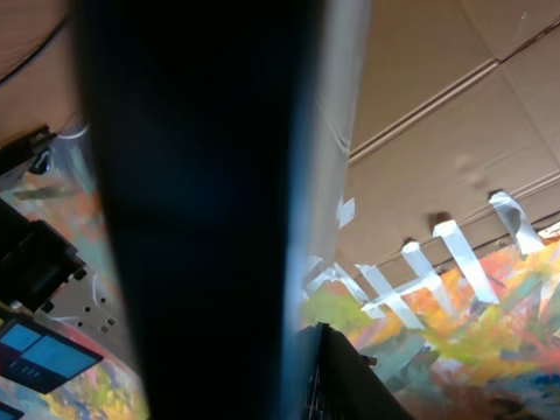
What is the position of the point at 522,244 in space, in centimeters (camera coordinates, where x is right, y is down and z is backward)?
(61.3, 8.7, -93.9)

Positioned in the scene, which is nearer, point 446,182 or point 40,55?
point 40,55

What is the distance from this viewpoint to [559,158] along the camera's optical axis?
804 mm

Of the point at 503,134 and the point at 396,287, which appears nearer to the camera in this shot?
the point at 503,134

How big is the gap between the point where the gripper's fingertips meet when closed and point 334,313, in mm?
1182

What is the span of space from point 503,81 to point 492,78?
0.84 inches

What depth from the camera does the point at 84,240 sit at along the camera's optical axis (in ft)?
3.769

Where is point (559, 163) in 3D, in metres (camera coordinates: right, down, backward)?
(0.613, -0.101, -0.810)

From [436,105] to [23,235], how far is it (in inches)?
30.48

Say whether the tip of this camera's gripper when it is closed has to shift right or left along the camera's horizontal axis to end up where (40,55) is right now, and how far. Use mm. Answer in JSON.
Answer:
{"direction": "left", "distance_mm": 220}

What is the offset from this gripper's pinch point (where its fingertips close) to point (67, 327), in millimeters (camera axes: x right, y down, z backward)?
(-236, 95, -325)

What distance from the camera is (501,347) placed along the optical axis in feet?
3.761

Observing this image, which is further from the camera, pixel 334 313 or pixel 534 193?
pixel 334 313

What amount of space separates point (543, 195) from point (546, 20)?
1.248 ft

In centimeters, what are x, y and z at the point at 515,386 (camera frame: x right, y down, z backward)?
(78.2, 58.8, -122.9)

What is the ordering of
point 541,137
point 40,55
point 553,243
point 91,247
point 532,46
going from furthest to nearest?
point 91,247, point 553,243, point 541,137, point 532,46, point 40,55

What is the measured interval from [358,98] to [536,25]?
35.1cm

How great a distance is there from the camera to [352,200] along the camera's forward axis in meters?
0.982

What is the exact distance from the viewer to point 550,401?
1232 mm

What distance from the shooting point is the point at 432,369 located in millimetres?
1268

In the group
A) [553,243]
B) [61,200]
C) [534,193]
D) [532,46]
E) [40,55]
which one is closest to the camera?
[40,55]

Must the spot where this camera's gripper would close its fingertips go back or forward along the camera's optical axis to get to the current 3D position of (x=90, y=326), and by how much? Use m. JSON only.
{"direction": "forward", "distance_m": 0.336}

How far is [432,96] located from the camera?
80.0 cm

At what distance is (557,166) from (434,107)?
0.303m

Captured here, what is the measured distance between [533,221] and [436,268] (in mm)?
267

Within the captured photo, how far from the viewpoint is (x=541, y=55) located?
2.337 ft

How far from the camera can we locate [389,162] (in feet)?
2.964
